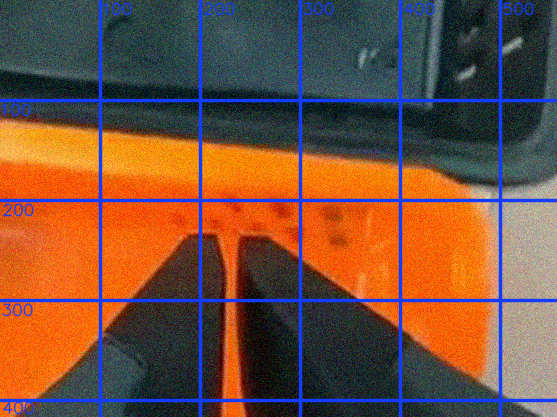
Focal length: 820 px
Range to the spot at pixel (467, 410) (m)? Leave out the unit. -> 0.066
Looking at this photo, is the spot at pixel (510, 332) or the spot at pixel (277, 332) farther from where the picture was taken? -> spot at pixel (510, 332)
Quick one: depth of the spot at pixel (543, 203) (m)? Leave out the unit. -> 0.208
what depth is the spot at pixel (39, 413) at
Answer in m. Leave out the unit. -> 0.062
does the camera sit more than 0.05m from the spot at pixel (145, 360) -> yes
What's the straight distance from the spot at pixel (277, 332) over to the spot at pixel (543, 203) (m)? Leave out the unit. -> 0.140
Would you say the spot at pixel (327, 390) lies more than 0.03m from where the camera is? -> yes
